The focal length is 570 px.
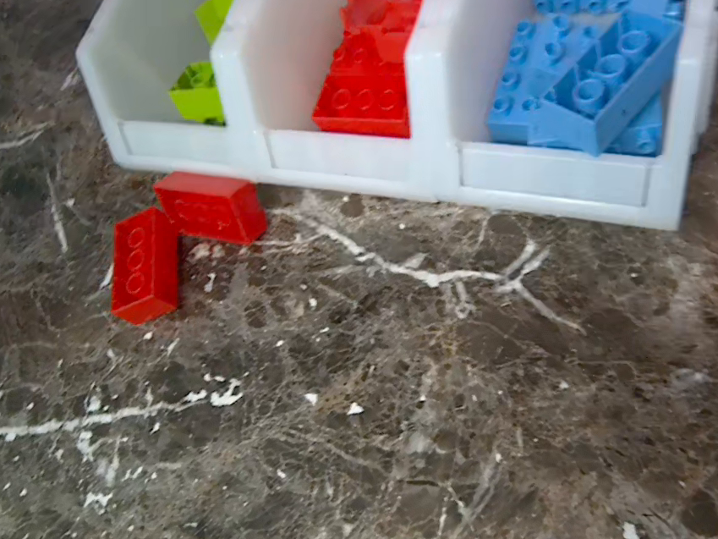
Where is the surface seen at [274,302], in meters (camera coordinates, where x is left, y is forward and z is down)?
(0.047, 0.359, 0.020)

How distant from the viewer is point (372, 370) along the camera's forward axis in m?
0.307

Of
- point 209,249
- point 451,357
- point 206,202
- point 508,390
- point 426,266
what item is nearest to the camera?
point 508,390

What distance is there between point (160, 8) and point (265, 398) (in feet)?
0.869

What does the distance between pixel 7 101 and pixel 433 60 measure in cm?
47.3

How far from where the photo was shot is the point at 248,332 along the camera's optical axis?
1.177 feet

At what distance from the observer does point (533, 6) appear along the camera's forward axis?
13.56 inches

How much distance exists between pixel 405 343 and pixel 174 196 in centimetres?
17.8

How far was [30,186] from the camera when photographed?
1.727 feet

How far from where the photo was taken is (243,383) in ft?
1.130

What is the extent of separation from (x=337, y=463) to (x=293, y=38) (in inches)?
9.00

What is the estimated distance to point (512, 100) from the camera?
12.01 inches

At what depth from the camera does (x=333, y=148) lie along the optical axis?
32.5 cm

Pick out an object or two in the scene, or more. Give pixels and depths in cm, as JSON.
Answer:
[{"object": "blue legos", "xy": [598, 57], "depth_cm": 25.7}]

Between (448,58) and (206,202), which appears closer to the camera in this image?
(448,58)

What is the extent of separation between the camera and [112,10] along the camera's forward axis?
16.33 inches

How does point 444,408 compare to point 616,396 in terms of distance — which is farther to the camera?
point 444,408

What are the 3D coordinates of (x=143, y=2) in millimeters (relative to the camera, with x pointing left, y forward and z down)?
(133, 429, -159)
